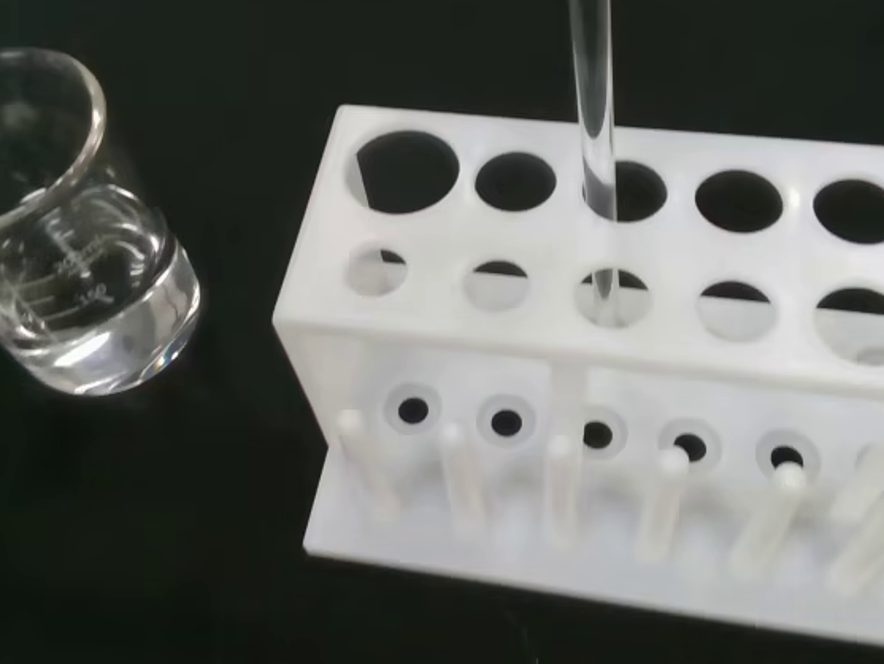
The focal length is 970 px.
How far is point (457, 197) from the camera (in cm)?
25.1
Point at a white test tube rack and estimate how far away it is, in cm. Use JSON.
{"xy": [505, 424], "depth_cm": 31.0}
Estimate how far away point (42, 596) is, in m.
0.293
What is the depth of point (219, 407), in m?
0.323
